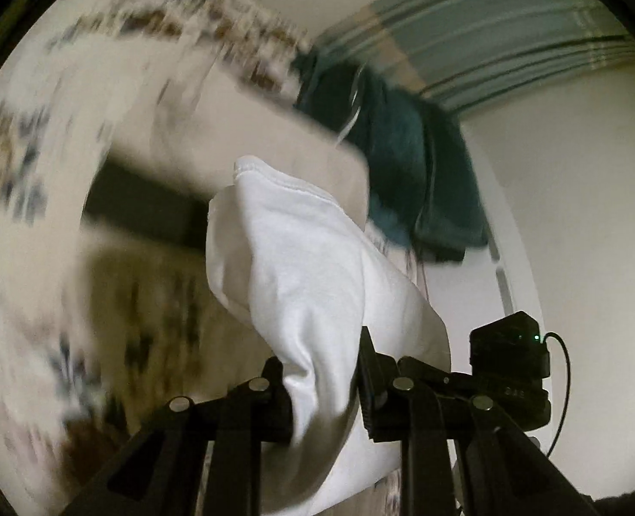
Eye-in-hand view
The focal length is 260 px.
**From where this photo was taken, how far away is the point at (483, 95)? Measure in centimetres.**
111.3 cm.

**How far off is the point at (283, 144) from whoever took this picture? Measure in centimetres.**
27.8 cm.

**Say how far the point at (457, 172) is from the point at (283, 144). Measure in centimetres.**
85.2 cm.

